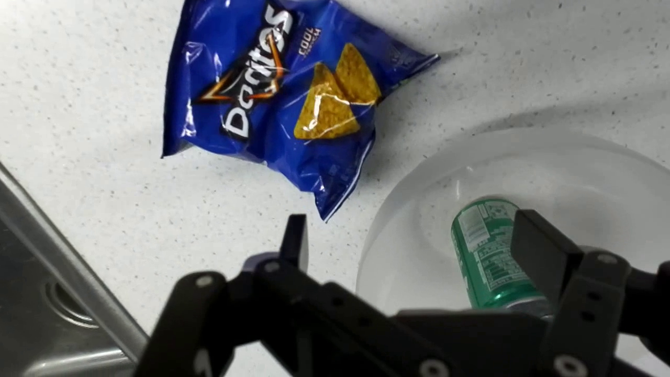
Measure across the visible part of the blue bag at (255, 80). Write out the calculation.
Physical span: about 13.1 cm
Opposite edges: (173, 48), (374, 128)
Span in the image = sqrt((374 - 173)^2 + (128 - 48)^2) = 216 px
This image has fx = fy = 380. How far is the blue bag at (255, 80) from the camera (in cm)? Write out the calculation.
Distance = focal length * physical span / span in the image = 380 * 13.1 / 216 = 23.0 cm
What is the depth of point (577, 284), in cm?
9.4
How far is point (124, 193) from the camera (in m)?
0.32
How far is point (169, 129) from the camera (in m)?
0.25
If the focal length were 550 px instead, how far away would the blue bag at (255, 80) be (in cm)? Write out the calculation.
Distance = focal length * physical span / span in the image = 550 * 13.1 / 216 = 33.4 cm
